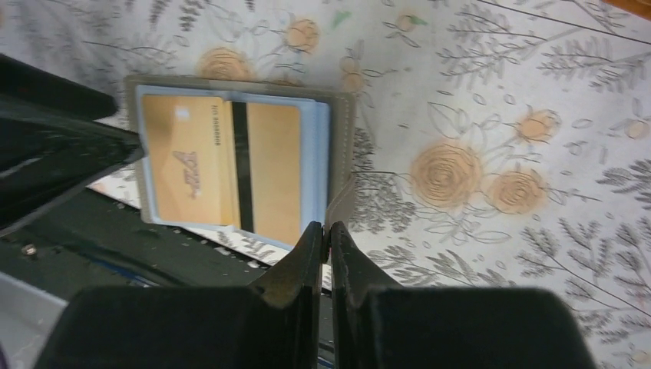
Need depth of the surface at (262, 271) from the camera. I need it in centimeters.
24.6 cm
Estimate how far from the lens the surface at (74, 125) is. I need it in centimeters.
15.7 cm
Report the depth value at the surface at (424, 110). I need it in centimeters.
18.9 cm
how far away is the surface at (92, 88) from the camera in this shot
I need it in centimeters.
21.2 cm
